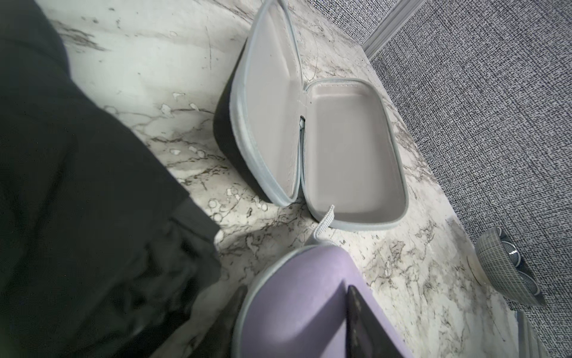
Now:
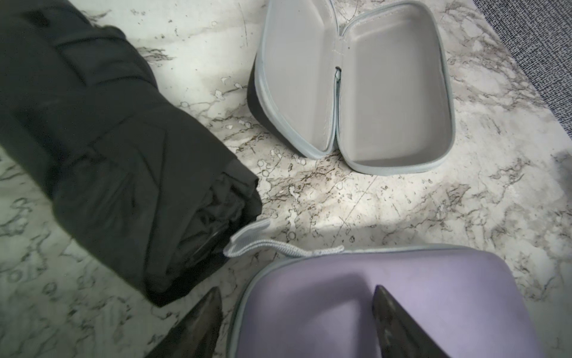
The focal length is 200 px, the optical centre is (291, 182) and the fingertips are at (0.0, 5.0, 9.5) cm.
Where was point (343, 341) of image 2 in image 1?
out of view
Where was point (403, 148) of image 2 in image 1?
[362, 204]
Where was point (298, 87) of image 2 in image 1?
[266, 125]
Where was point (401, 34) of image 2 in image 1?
[354, 104]
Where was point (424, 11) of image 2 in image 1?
[373, 91]
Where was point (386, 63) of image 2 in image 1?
[342, 124]
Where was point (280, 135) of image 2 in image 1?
[247, 171]
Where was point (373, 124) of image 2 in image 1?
[334, 176]
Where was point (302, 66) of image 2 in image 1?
[271, 105]
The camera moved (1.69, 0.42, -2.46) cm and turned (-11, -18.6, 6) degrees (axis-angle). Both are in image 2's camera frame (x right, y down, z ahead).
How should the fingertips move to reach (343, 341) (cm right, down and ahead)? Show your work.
Same point in image 1: out of view, so can't triangulate
Depth ~ 8.9 cm
Right of the camera ~ 2.3 cm
Down from the camera ~ 6.6 cm
Offset = (right, down, depth) - fingertips = (2.3, 6.6, 8.9) - (0.0, 5.0, 9.5) = (2.3, 1.6, -0.6) cm
Between the fingers? maybe
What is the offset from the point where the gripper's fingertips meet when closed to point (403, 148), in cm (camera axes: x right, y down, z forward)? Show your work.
Same point in image 1: (362, 204)
Lens distortion: small
Corrected for the turn = (362, 204) rotated by (11, 18.6, -6) degrees = (448, 153)
Shift in x = 448 - 403 = 45 px
Pixels from centre = 448 - 291 = 157 px
Depth = (focal length * move right - pixels from centre * move ahead) / shift = (200 * 1.69 - 157 * (-2.46)) / 45 = (338 - (-386.22)) / 45 = 724.22 / 45 = 16.1 cm
Right of the camera = (x - centre x) * depth / focal length = (403 - 291) * 16.1 / 200 = 9.0 cm
Down from the camera = (y - centre y) * depth / focal length = (148 - 182) * 16.1 / 200 = -2.7 cm
Offset = (right, down, depth) - fingertips = (9.0, -2.7, 16.1) - (0.0, 5.0, 9.5) = (9.0, -7.7, 6.6) cm
Between the fingers? no
